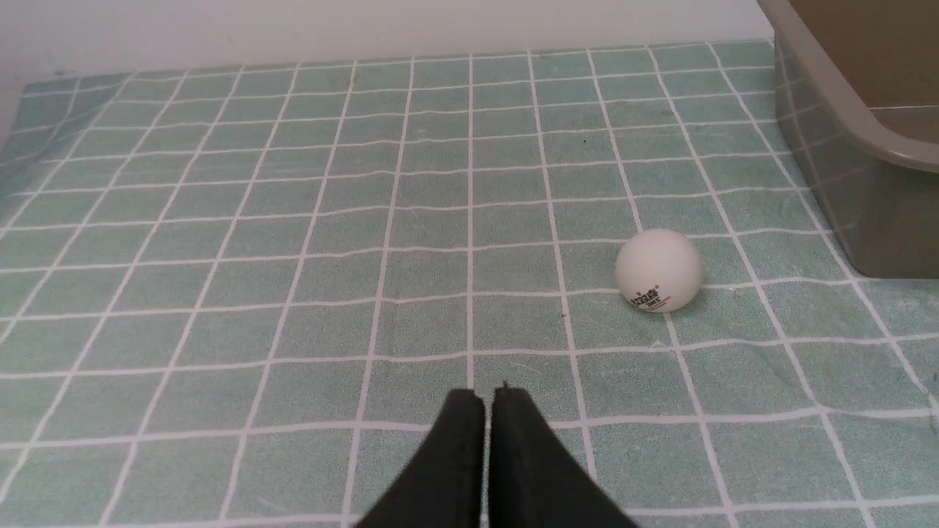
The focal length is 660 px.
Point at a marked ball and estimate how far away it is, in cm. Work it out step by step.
Position in the image: (658, 269)
Edges: (615, 270), (704, 270)
Size in the image = 704 − 615 = 89 px
Actual size ≈ 4.0 cm
Depth = focal length × actual size ÷ size in the image = 660 × 4.0 ÷ 89 = 29.7 cm
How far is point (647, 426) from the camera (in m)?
0.272
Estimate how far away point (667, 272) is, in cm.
30.0
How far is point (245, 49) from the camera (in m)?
0.547
